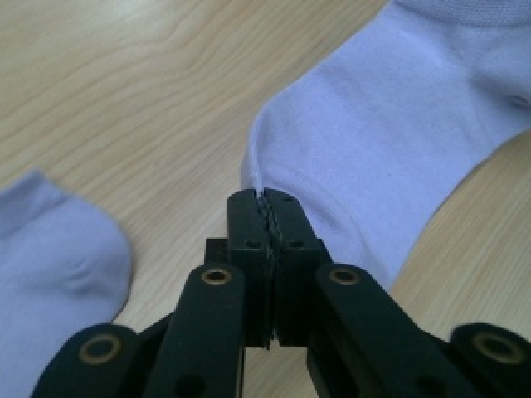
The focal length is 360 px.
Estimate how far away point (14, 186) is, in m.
0.146
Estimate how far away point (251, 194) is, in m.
0.102
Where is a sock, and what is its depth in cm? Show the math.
Pixel: (450, 77)
Opposite edges: (350, 40), (470, 168)
Span in the image = √((470 - 350)² + (168 - 40)²) = 175 px
Real span ≈ 8.6 cm
Distance from the camera = focal length × real span / span in the image = 360 × 8.6 / 175 = 17.7 cm
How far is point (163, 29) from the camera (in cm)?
20.7
